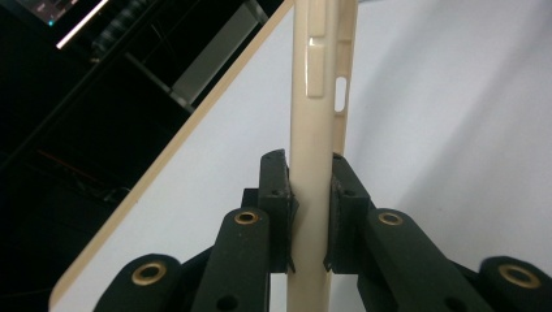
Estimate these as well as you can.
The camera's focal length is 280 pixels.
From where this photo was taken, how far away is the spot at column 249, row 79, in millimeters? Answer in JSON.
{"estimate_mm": 395}
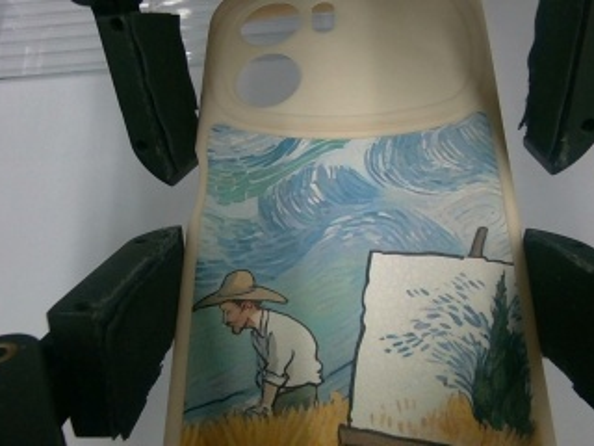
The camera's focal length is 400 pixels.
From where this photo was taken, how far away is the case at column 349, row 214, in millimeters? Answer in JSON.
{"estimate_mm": 83}
